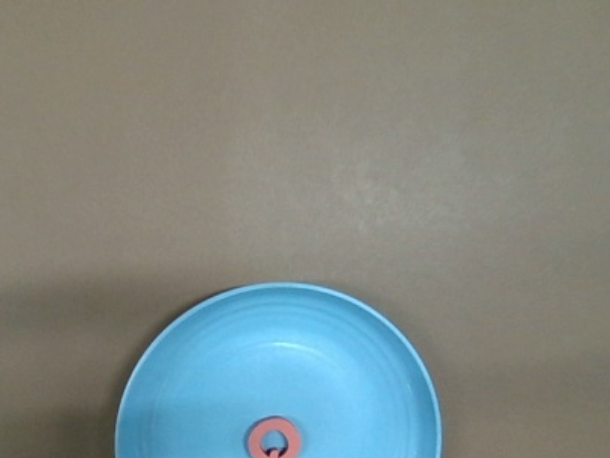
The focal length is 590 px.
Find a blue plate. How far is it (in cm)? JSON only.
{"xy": [302, 355], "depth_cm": 36.5}
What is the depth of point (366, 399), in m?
0.369
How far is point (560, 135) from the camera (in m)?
0.366
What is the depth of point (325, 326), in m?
0.360
